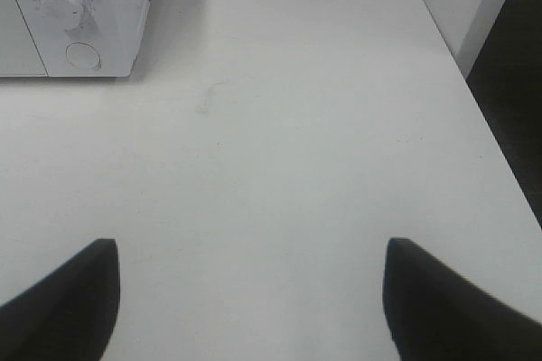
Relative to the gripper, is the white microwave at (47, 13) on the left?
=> Yes
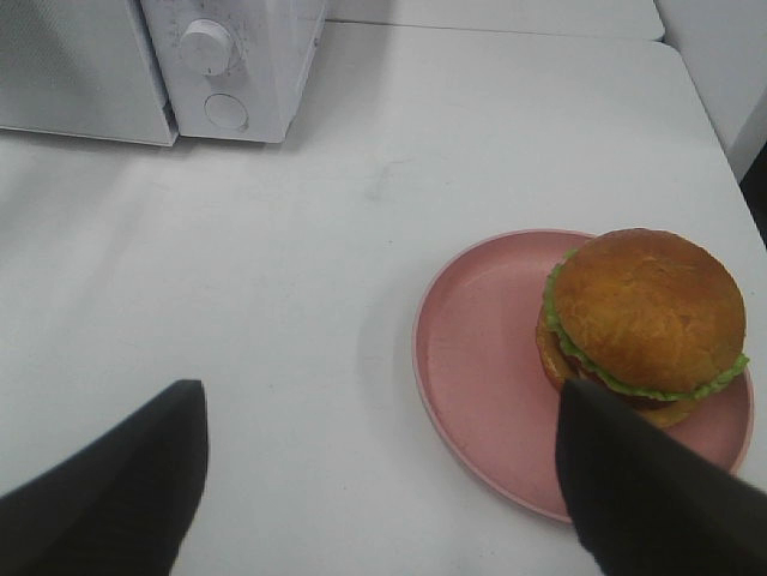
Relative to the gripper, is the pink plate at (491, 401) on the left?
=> No
